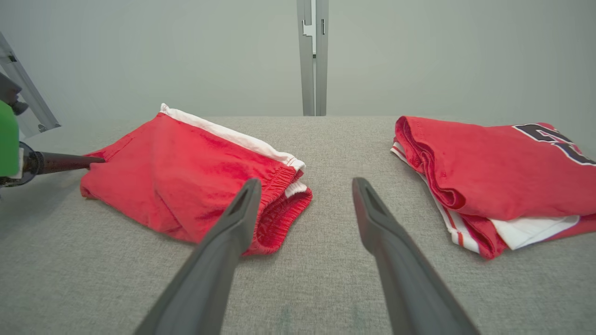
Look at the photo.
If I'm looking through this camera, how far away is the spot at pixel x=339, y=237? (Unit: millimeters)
196 millimeters
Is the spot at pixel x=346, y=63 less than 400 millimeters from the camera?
no
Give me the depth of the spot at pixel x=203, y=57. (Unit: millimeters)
672 millimeters
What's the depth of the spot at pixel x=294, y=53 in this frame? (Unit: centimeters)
64.1 centimeters
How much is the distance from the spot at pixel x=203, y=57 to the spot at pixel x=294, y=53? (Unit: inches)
10.7 inches
